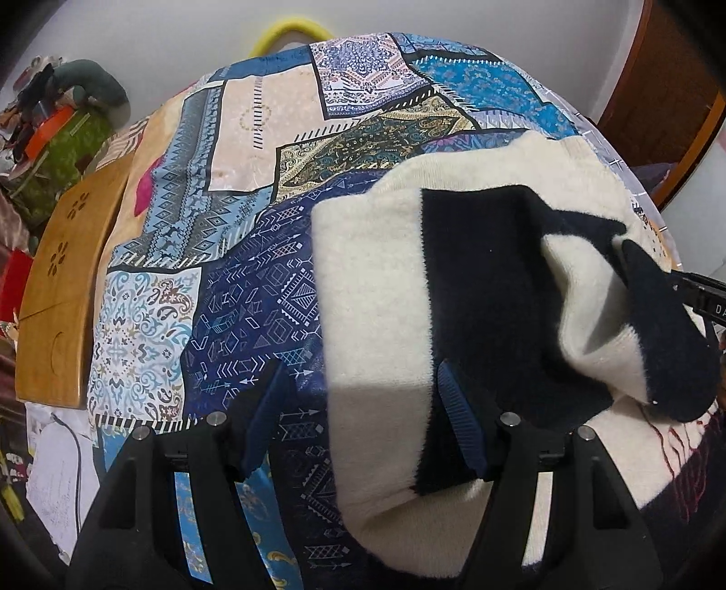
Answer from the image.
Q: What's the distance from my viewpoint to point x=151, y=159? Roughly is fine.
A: 307 mm
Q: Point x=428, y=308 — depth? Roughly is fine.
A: 128 mm
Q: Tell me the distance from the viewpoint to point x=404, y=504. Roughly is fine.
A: 90 mm
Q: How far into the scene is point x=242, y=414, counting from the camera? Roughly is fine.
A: 79 mm
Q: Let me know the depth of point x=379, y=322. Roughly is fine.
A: 126 mm
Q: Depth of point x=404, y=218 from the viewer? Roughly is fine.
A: 143 mm
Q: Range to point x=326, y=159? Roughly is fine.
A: 302 mm
